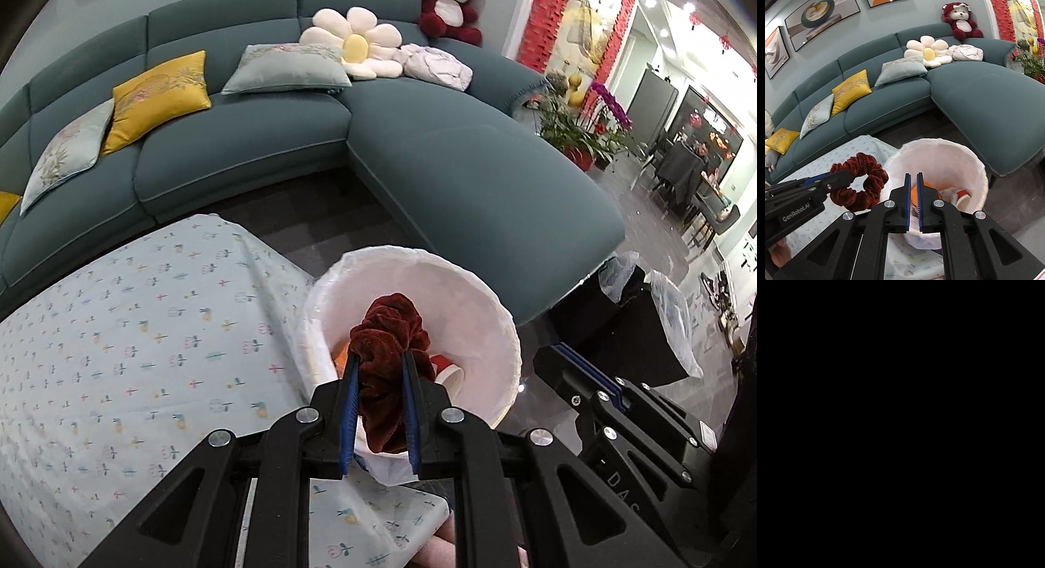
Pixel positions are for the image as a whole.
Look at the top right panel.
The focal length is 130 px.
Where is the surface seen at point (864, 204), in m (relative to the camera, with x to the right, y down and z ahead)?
(-0.051, 0.078, 0.145)

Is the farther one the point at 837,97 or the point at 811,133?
the point at 837,97

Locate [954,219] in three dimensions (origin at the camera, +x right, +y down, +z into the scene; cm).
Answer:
(2.7, 4.4, 6.1)

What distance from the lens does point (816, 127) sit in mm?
1020

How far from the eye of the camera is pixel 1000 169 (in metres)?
0.364

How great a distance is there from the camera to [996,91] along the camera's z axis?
515mm

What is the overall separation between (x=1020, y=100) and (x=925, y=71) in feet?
2.280

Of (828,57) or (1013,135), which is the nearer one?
(1013,135)

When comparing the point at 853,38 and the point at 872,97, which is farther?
the point at 853,38

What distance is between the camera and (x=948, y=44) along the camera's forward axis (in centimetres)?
114.3

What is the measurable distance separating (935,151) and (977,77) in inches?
24.91

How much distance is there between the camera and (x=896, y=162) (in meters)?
0.349

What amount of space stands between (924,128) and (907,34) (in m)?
1.095

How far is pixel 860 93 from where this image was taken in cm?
102.2

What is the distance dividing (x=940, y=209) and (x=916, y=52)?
1.422 metres

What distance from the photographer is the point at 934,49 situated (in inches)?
45.42

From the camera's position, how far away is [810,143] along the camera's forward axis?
0.937m

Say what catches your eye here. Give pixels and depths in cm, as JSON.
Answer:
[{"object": "red-and-white paper cup", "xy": [963, 193], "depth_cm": 34.8}, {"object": "scrunchie", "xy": [875, 169], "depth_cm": 17.6}]
